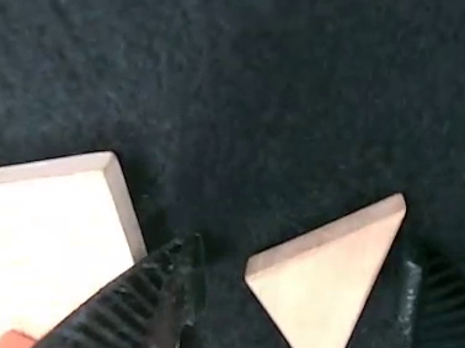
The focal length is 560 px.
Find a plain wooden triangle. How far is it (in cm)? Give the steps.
Position in the image: (311, 282)
Edges: (267, 250), (367, 295)
Span in the image = √((367 - 267)² + (295 - 250)²) = 110 px
Actual span ≈ 2.3 cm
Distance = focal length × actual span / span in the image = 560 × 2.3 / 110 = 11.7 cm
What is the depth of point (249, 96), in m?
0.101
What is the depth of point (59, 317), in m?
0.125
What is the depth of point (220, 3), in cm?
9.4
